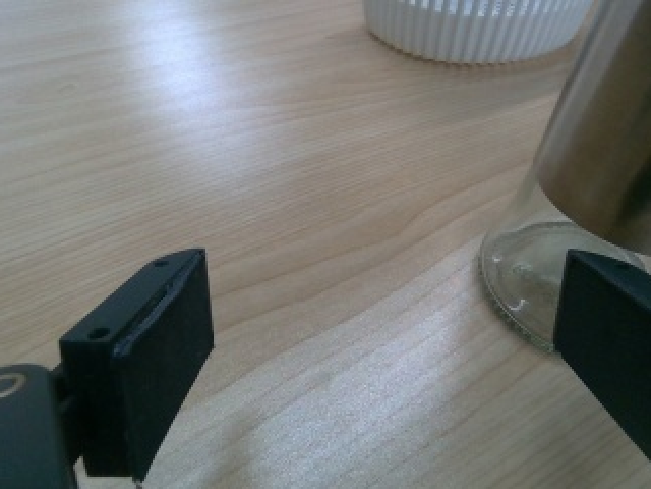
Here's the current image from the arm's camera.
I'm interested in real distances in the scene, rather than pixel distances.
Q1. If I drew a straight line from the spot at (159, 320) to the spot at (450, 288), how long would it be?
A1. approximately 10.6cm

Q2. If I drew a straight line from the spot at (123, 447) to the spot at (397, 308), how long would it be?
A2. approximately 9.8cm

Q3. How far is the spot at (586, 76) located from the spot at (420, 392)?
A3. approximately 9.3cm

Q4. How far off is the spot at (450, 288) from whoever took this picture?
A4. approximately 15.4cm

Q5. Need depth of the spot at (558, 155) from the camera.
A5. approximately 10.8cm

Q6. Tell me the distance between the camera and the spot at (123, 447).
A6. approximately 6.9cm

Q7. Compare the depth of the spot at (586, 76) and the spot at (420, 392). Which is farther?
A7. the spot at (420, 392)

